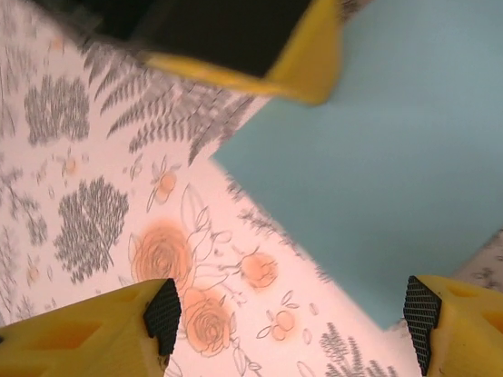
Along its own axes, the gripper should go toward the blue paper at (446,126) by 0.067 m to the right and 0.020 m up.
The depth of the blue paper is 0.151 m.
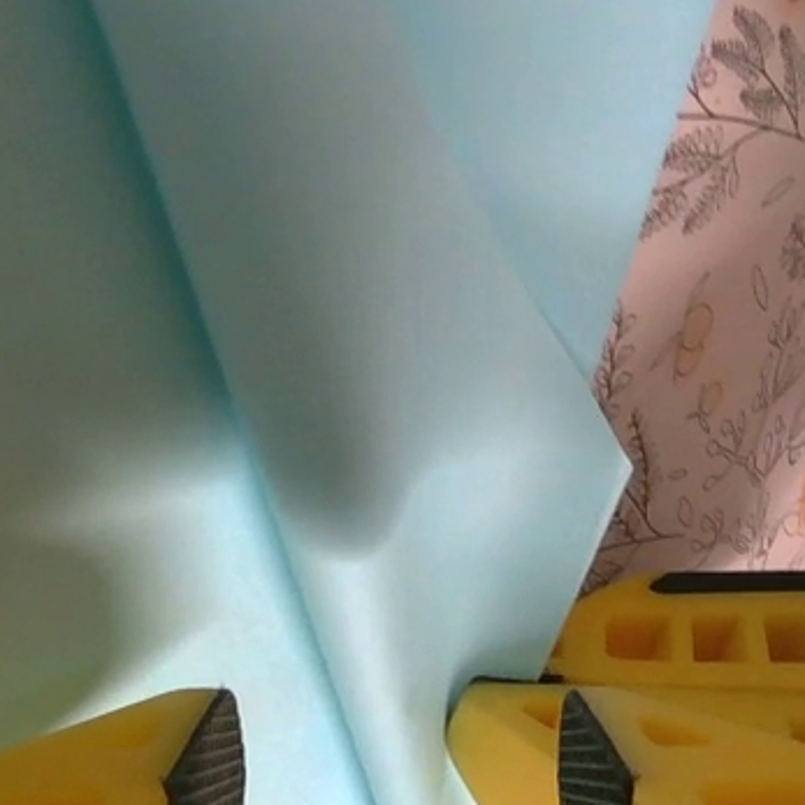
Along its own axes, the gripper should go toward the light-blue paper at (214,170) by 0.017 m to the left and 0.054 m up.
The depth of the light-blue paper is 0.083 m.
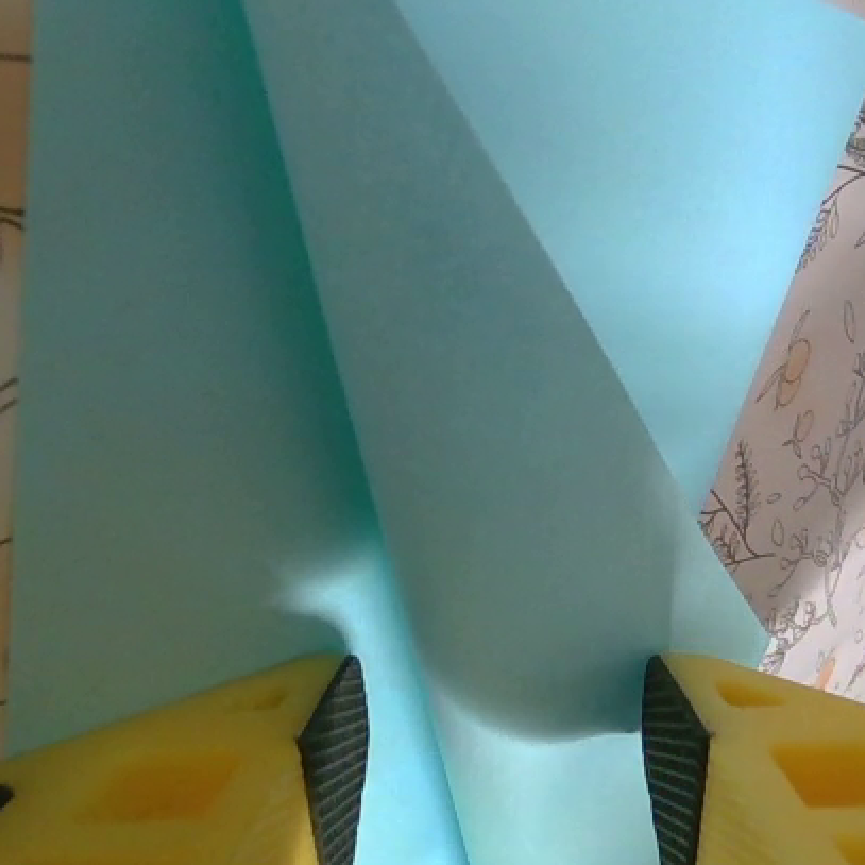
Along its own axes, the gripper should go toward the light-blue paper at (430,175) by 0.007 m to the left and 0.057 m up.
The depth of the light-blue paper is 0.072 m.
